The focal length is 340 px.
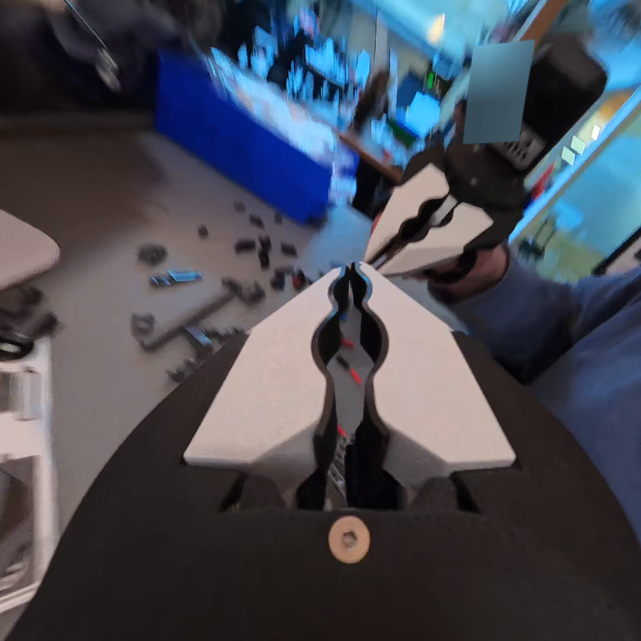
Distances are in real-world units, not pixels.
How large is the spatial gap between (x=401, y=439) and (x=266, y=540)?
29mm

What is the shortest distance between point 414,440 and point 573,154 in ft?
18.128

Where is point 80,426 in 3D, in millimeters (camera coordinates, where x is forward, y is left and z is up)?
(206, 130, -57)

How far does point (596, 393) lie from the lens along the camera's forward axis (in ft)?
0.963

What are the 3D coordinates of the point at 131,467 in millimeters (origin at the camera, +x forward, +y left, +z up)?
(68, 34, -26)

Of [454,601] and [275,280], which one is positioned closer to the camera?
[454,601]

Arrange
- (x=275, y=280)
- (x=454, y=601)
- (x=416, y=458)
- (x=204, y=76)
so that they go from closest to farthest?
(x=454, y=601) < (x=416, y=458) < (x=275, y=280) < (x=204, y=76)

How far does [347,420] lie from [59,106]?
0.491 meters

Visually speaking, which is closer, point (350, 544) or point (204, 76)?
point (350, 544)

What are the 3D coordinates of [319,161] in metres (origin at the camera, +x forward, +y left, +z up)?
(0.464, -0.002, 0.223)

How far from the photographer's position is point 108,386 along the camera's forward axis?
0.229 m

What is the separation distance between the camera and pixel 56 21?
1.179ft

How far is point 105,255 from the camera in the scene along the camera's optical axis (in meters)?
0.301

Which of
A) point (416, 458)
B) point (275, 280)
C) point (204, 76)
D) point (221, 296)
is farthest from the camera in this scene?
point (204, 76)

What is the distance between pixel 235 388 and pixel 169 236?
12.82 inches

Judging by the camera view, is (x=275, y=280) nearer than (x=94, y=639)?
No

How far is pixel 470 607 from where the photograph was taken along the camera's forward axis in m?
0.043

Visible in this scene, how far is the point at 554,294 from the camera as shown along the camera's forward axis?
1.173ft

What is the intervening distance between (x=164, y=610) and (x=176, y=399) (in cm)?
4.0

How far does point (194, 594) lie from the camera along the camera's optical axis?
4.8 centimetres

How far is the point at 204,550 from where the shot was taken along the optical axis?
2.04 inches

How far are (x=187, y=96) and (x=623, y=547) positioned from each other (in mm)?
592

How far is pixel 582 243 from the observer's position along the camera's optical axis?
3.288 metres
